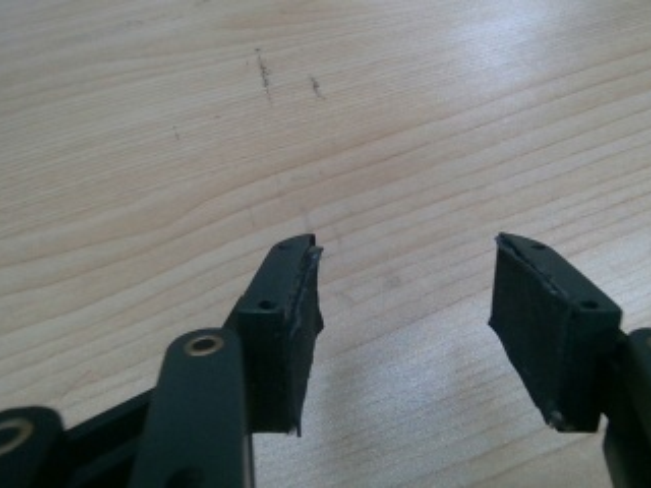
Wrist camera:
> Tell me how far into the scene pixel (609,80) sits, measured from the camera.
~17.6 cm
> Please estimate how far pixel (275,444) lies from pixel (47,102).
~19.8 cm
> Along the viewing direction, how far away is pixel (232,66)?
~21.7 cm
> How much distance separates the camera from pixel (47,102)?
~22.3 cm
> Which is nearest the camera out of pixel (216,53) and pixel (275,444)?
pixel (275,444)
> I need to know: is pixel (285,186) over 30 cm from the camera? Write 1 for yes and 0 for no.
0
